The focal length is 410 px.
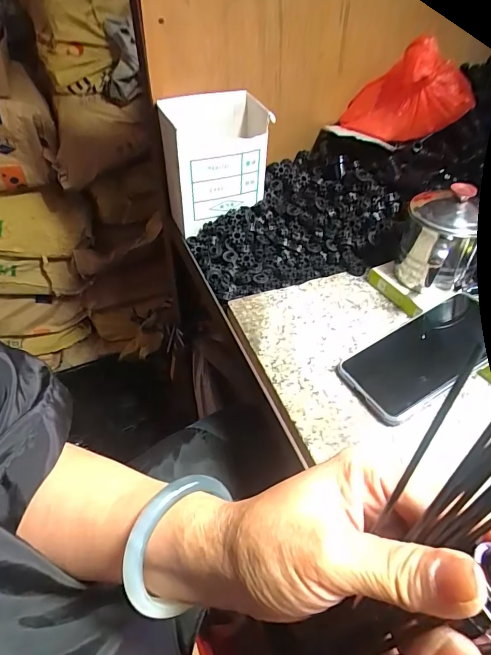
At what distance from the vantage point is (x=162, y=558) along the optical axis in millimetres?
199

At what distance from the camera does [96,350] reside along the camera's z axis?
132.9 cm

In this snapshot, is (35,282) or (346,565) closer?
(346,565)

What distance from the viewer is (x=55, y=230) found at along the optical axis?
961 millimetres

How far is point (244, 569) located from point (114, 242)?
0.992 metres

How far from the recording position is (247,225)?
511 mm

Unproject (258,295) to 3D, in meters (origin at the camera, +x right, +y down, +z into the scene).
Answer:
(0.015, -0.036, 0.453)

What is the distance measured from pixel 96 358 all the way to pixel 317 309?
1061 mm

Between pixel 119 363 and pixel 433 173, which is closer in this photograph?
pixel 433 173

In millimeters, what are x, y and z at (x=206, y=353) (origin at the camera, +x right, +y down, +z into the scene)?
(-79, 54, 834)

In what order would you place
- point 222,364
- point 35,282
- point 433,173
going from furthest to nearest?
point 35,282 → point 222,364 → point 433,173

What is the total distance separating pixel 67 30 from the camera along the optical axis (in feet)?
2.519

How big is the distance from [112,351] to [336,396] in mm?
1105

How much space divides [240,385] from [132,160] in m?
0.586

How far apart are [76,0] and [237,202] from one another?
60.6cm

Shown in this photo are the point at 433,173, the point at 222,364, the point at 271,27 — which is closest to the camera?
the point at 271,27

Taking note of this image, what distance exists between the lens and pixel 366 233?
489mm

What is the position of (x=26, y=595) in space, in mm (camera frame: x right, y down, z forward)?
(-117, 143, 216)

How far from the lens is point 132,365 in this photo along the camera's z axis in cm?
123.3

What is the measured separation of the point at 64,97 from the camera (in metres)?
0.882

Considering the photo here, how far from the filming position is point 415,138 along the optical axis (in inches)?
22.27

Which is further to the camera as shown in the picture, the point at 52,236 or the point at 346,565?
the point at 52,236

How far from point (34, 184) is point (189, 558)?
0.936 metres
